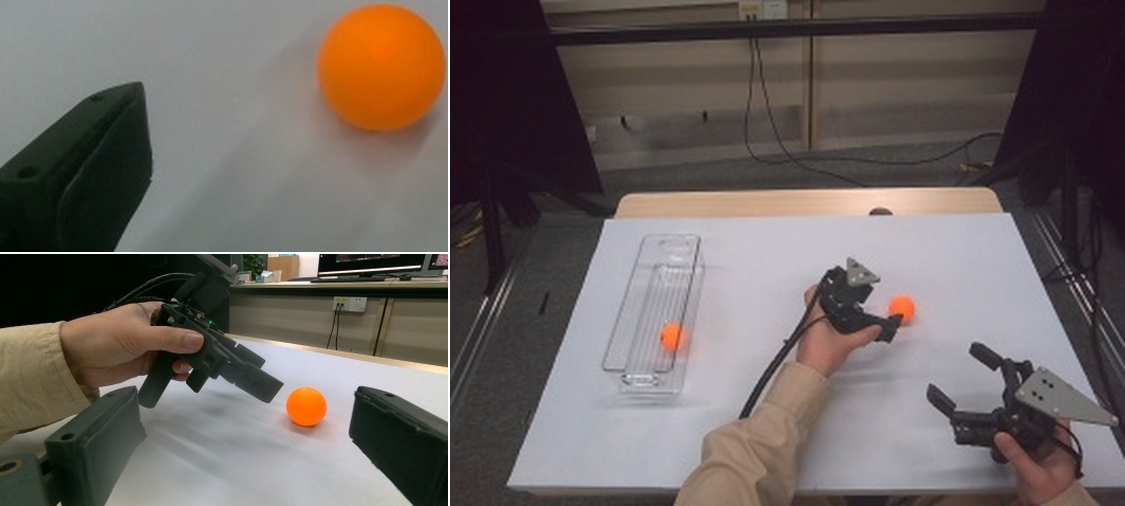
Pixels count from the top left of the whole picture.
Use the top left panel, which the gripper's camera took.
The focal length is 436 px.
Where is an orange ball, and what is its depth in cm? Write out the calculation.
Location: (383, 67)
Endpoints: (380, 4), (380, 131)
Apparent size = 131 - 4 = 127 px
Real size ≈ 3.8 cm
Distance = focal length * real size / apparent size = 436 * 3.8 / 127 = 13.0 cm
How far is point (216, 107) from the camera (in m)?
0.15
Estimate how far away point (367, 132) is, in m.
0.15
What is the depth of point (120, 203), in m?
0.07
